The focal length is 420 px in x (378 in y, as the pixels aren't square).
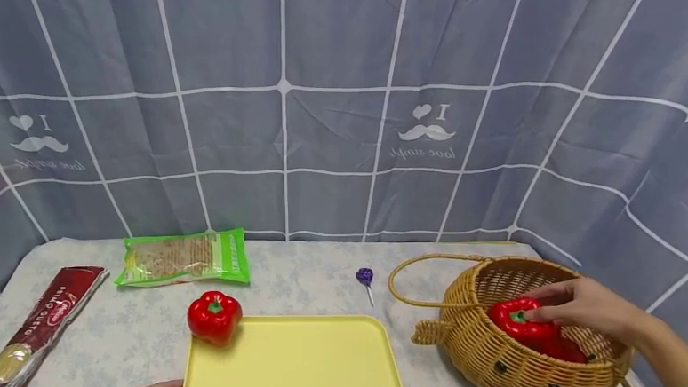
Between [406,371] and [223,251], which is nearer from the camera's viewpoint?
[406,371]

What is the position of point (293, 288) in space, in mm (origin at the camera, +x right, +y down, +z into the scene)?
(-90, 189, 732)

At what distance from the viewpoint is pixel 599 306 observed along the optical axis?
51.7cm

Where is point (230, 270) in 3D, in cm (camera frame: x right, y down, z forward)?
(-19.7, 15.1, 70.8)

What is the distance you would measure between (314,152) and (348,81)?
0.459ft

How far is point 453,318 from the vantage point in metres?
0.60

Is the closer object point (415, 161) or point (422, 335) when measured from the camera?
point (422, 335)

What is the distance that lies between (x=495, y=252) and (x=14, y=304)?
0.90 m

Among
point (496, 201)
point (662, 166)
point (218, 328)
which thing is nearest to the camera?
point (218, 328)

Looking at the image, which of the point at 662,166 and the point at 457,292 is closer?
the point at 457,292

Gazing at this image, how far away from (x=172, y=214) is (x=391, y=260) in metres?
0.43

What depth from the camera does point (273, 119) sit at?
669mm

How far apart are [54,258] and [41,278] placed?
0.05m

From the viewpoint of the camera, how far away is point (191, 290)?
69.2 cm

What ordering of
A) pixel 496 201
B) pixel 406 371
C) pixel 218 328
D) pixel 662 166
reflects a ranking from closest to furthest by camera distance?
1. pixel 218 328
2. pixel 406 371
3. pixel 662 166
4. pixel 496 201

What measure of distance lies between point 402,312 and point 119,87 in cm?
59.9

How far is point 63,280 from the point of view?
2.055 ft

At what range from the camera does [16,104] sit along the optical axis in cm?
57.5

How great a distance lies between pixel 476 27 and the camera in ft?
2.04

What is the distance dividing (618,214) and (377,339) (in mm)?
452

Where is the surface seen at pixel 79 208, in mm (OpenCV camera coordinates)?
(-484, 29, 710)

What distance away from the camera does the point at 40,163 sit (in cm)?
63.9

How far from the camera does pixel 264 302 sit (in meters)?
0.70
